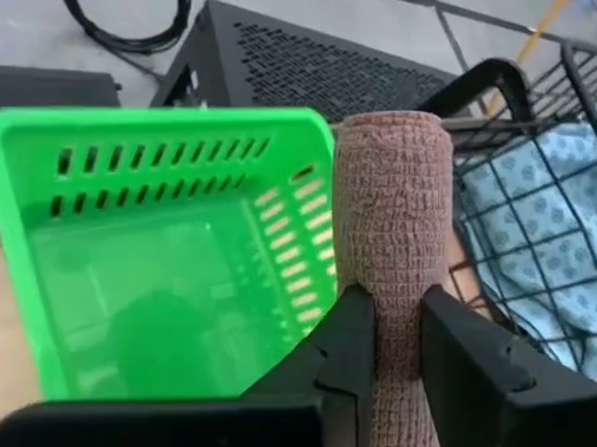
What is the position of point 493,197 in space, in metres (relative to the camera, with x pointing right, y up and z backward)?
(0.126, 0.017, -0.275)

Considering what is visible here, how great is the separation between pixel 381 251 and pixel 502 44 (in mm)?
3029

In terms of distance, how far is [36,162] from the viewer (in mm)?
132

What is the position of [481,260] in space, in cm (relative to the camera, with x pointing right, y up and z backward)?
(12.2, -2.5, -28.6)

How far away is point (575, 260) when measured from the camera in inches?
10.89

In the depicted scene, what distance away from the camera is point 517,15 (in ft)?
9.652

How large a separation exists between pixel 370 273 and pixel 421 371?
24 millimetres

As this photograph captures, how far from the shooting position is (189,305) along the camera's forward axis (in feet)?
0.593

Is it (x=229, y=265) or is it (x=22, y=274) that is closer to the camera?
(x=22, y=274)

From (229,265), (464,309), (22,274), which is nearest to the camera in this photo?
(464,309)

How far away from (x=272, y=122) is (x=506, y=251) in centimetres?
19.0

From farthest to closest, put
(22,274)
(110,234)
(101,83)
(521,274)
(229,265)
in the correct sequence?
(101,83) > (521,274) > (229,265) > (110,234) > (22,274)

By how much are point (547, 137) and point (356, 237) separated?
245 mm

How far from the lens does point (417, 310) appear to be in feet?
0.316

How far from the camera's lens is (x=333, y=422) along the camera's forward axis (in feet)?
0.134

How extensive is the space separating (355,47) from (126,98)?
64.4cm

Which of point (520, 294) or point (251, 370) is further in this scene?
point (520, 294)

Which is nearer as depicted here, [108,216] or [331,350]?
[331,350]

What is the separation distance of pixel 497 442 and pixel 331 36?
2.529ft

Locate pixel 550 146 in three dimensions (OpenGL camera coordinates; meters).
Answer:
(0.167, 0.051, -0.278)

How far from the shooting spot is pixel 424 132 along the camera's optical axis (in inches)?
3.87

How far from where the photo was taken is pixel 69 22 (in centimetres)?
115.1

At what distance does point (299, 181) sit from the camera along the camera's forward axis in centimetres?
18.8
